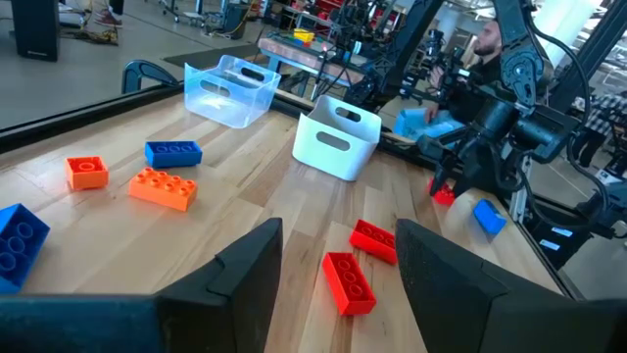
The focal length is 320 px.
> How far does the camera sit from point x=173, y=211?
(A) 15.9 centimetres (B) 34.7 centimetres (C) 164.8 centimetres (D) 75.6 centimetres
B
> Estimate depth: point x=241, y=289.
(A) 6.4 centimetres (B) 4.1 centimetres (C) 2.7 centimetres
A
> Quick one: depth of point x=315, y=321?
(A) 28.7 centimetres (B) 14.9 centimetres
A
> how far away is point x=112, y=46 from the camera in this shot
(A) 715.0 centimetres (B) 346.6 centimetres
B
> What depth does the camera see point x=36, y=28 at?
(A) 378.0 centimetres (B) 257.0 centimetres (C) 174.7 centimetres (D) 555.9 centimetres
B
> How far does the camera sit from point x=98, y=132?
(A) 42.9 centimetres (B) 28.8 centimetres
A
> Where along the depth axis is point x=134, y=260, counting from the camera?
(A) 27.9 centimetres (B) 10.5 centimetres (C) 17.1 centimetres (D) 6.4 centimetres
A
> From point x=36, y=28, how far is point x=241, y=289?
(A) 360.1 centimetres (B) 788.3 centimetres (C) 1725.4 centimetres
A
